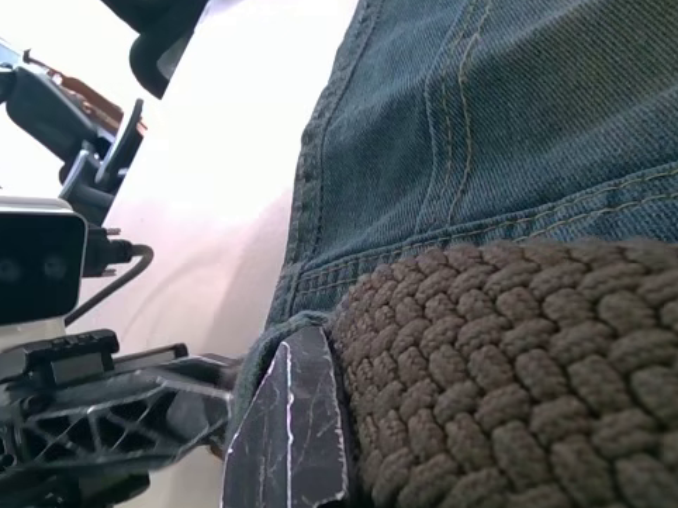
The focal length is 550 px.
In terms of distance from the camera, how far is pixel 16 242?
16.8cm

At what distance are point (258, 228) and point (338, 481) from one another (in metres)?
0.204

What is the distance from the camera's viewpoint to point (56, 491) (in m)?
0.157

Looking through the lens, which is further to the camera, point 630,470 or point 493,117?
point 493,117

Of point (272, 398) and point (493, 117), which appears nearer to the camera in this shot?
point (272, 398)

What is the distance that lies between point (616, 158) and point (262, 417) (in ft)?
0.328

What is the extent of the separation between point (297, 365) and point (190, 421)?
76 mm

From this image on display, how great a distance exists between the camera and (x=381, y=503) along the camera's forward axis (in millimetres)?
61

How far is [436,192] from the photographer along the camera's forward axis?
16.6 centimetres

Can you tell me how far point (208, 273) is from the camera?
0.279m

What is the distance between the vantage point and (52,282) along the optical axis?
0.597 feet

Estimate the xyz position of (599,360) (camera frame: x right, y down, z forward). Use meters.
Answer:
(0.029, 0.012, 0.064)

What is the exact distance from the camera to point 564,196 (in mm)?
132

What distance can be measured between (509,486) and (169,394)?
10.2cm

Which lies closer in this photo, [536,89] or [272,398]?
[272,398]

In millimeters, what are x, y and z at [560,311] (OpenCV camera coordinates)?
(26, 7, 66)

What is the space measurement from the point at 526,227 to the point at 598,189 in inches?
0.70

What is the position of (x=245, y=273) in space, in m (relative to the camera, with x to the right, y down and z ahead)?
(-0.042, 0.009, 0.248)

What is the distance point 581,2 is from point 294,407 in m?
0.138

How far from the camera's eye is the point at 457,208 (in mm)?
156

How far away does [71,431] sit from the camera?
0.149 m
